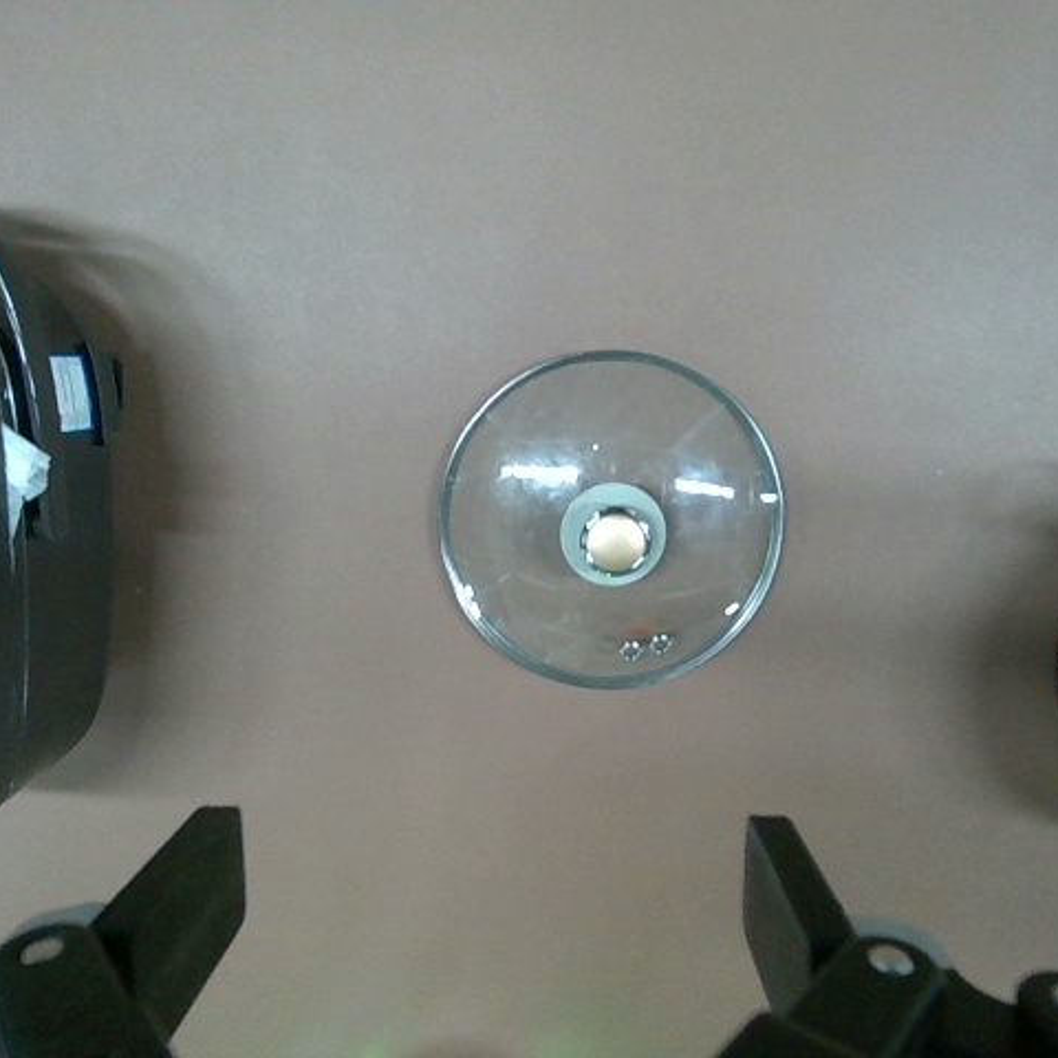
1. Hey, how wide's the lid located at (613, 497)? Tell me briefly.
About 24 centimetres across.
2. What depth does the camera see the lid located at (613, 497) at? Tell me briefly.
56 centimetres from the camera.
